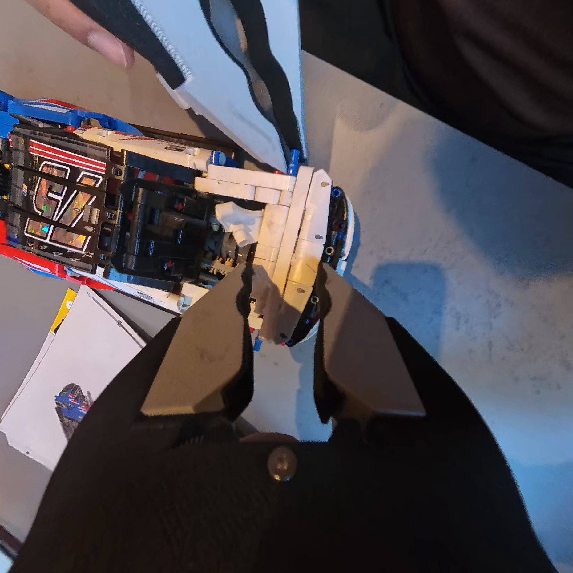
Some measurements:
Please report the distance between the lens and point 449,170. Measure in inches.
6.6

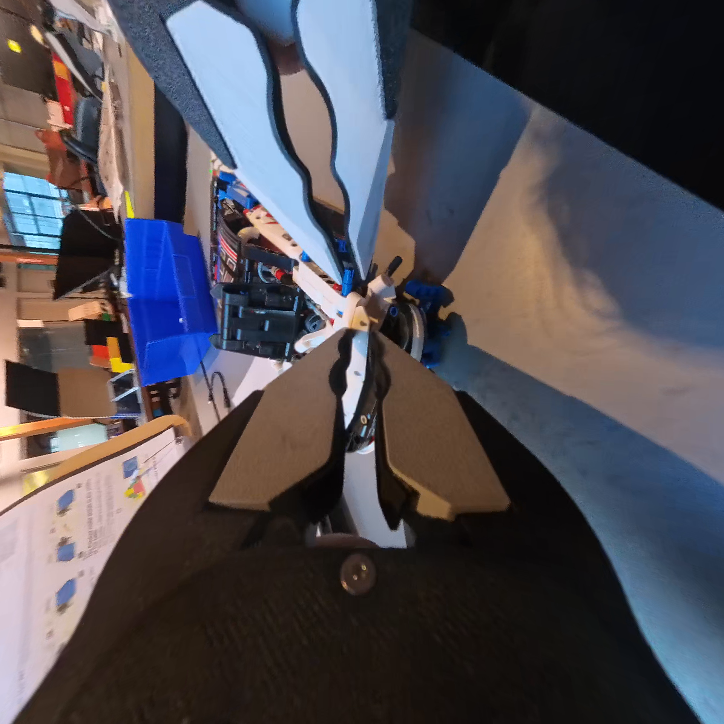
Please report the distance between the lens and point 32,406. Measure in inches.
57.4

